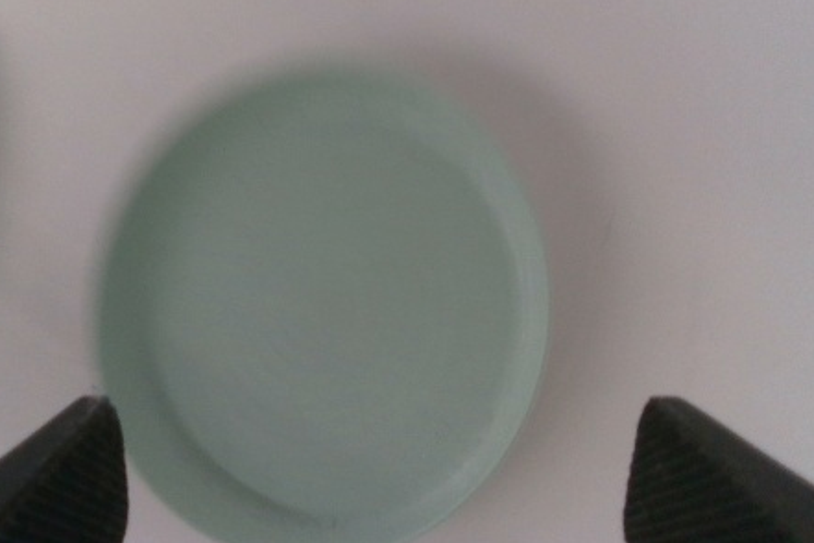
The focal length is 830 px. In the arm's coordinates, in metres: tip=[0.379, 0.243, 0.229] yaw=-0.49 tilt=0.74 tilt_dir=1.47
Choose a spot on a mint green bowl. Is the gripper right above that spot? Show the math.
Mint green bowl: at (329, 311)
Where the gripper would land: (539, 504)
Gap right in the picture: about -0.080 m
Gap up in the picture: about 0.076 m
Picture right, in the arm's axes = (cos(yaw), sin(yaw)) = (cos(-0.49), sin(-0.49)) = (0.882, -0.471)
Picture up, in the arm's axes = (-sin(yaw), cos(yaw)) = (0.471, 0.882)
Move = gap right * picture right + gap up * picture up = -0.080 * (0.882, -0.471) + 0.076 * (0.471, 0.882) = (-0.035, 0.105) m
Target = tip + move = (0.379, 0.243) + (-0.035, 0.105) = (0.344, 0.348) m
Length of the move = sqrt((-0.035)^2 + 0.105^2) = 0.111 m
Lined up (within 0.02 m)? 0.111 >= 0.02, so no
